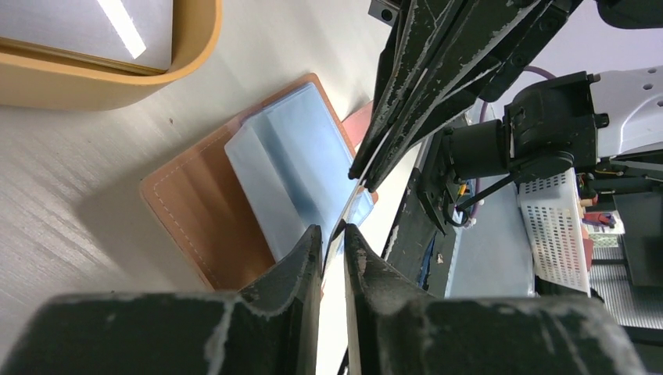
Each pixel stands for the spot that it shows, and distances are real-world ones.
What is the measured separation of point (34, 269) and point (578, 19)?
0.687 meters

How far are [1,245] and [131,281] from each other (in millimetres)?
39

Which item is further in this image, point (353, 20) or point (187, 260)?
point (353, 20)

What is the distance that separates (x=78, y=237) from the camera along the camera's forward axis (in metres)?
0.115

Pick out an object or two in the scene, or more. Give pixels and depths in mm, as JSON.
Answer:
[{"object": "desk", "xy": [78, 172], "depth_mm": 117}, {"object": "card holder", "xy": [211, 211], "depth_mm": 144}]

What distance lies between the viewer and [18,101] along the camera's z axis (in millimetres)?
97

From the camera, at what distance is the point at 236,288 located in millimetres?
147

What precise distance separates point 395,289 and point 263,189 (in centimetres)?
10.6

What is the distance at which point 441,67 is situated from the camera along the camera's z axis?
0.367ft

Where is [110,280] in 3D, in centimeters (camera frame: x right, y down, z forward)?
(-8.2, 3.3, 12.1)

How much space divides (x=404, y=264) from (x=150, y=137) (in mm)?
225

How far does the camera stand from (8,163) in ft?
0.339

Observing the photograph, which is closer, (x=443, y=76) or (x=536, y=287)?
(x=443, y=76)

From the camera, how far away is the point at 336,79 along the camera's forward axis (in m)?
0.250

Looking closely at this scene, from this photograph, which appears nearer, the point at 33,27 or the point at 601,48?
the point at 33,27

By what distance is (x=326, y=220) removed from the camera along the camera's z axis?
20.2 cm

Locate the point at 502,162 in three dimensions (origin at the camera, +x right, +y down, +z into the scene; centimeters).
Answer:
(17.4, -2.7, 35.5)

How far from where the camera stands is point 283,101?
188 mm
